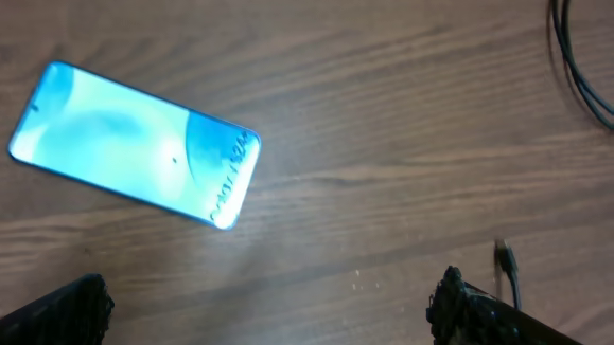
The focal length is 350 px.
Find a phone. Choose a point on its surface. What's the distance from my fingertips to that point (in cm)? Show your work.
Where the fingertips would meet: at (273, 293), depth ≈ 9.5 cm
Phone: at (135, 161), depth ≈ 23.9 cm
Ahead = object depth − fingertip depth = 23.9 − 9.5 = 14.4 cm
Right of the fingertips ≈ -9.7 cm
Down from the fingertips ≈ -4.1 cm
Total distance = √(ahead² + right² + down²) = √(14.4² + (-9.7)² + (-4.1)²) = 17.8 cm
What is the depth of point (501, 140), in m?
0.321
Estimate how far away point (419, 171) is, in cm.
29.7
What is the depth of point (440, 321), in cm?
9.6
